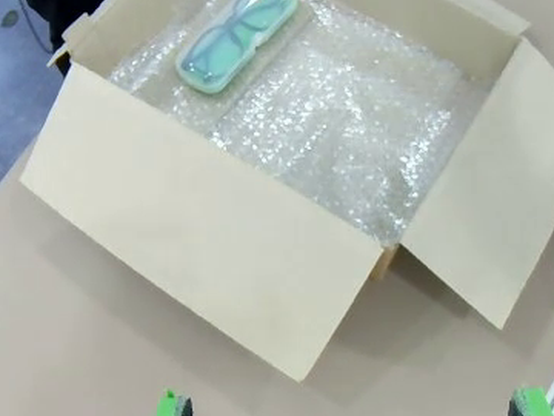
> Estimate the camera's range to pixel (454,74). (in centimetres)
57 centimetres.
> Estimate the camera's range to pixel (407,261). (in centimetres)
51 centimetres.
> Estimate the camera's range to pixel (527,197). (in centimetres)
45 centimetres.
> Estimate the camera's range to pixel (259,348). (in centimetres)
44 centimetres.
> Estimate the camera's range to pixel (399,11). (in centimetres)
56 centimetres.
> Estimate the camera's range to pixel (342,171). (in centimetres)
54 centimetres.
